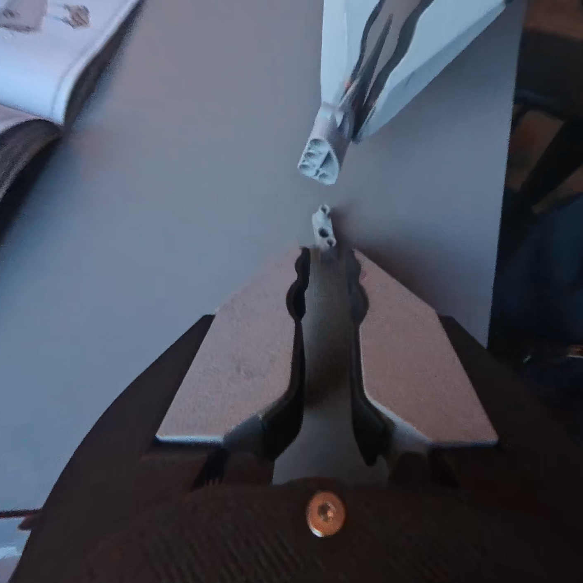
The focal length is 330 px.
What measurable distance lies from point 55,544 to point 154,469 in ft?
0.05

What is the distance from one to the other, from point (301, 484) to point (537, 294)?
0.20 meters

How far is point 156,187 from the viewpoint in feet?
0.54

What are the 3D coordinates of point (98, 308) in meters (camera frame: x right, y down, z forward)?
(-0.079, 0.007, 0.149)

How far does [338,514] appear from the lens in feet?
0.17

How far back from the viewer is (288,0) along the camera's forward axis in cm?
19.6

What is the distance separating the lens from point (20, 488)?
13.4cm

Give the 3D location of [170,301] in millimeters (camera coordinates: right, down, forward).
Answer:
(-51, 4, 151)

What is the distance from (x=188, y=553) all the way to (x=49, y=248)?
14.8 cm

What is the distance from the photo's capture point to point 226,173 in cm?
16.7

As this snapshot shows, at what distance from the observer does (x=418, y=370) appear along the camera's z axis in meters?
0.08

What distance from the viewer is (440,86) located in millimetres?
187

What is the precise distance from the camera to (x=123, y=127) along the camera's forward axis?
0.17 metres

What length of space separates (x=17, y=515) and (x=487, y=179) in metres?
0.25

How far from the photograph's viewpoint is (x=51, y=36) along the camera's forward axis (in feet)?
0.57

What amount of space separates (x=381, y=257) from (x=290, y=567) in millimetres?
134

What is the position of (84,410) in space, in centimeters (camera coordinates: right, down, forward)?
(-7.8, 4.6, 14.0)
